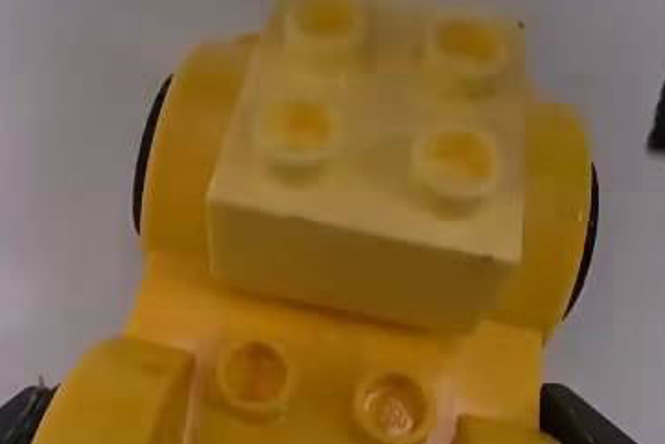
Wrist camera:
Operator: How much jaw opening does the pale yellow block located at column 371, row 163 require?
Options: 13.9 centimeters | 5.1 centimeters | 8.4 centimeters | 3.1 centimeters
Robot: 3.1 centimeters
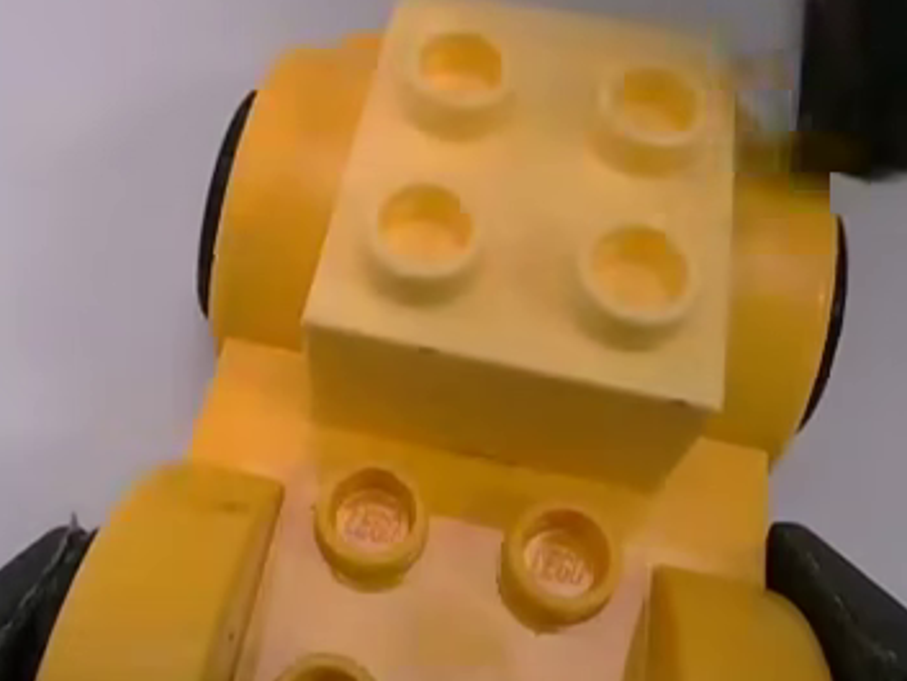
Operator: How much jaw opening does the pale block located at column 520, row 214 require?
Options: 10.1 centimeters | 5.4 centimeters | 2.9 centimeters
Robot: 2.9 centimeters
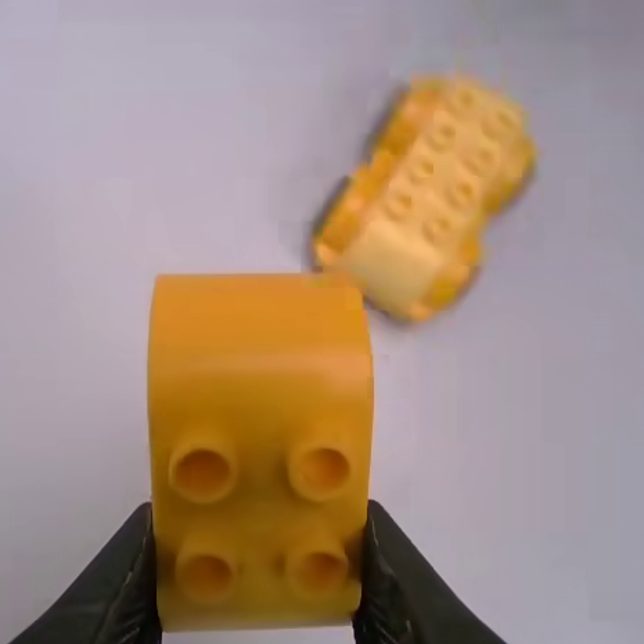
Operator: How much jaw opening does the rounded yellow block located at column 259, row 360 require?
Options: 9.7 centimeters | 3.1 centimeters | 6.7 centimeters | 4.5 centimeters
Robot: 3.1 centimeters
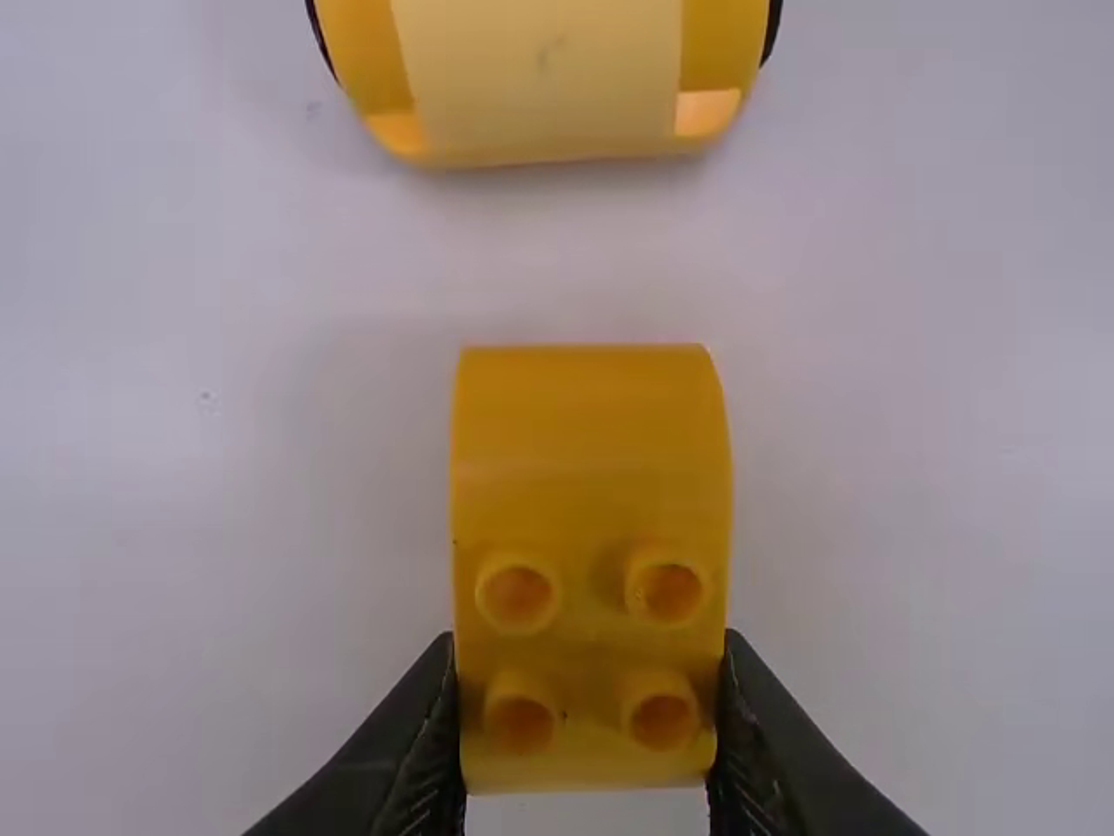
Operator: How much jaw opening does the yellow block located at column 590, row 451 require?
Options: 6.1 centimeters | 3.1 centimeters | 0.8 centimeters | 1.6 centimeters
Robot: 3.1 centimeters
